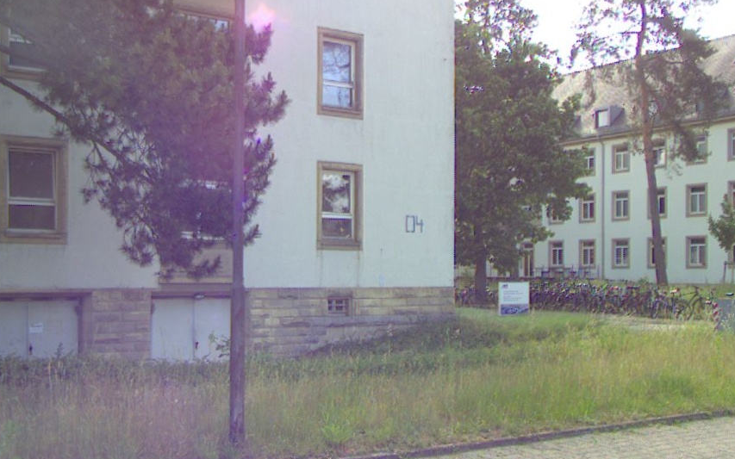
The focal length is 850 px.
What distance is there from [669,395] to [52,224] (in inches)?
535

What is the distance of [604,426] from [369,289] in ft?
51.5

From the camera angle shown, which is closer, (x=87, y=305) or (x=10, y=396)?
(x=10, y=396)

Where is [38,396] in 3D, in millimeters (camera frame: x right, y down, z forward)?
(-3146, 1537, 7695)

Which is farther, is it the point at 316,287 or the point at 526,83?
the point at 526,83

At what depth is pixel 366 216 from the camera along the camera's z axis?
933 inches

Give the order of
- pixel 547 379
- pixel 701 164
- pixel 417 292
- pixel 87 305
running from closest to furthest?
1. pixel 547 379
2. pixel 87 305
3. pixel 417 292
4. pixel 701 164

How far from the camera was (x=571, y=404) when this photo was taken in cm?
847

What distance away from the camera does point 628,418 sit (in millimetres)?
8396

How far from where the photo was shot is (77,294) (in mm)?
18658

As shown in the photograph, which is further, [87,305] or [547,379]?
[87,305]

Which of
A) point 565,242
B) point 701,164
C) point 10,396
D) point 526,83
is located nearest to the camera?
point 10,396

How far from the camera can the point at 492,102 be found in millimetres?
38461

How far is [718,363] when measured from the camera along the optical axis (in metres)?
11.7

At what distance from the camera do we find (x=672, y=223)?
214 ft

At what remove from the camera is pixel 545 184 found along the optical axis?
4064cm

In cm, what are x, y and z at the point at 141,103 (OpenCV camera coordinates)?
(-242, -130, 885)

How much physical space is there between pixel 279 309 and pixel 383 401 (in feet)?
46.2

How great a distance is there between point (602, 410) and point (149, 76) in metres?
5.45

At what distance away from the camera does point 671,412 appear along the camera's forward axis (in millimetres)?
8822

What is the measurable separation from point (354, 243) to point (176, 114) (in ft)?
46.6

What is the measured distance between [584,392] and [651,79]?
168ft

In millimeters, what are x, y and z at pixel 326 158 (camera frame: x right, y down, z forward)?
(-1168, -1832, 22851)
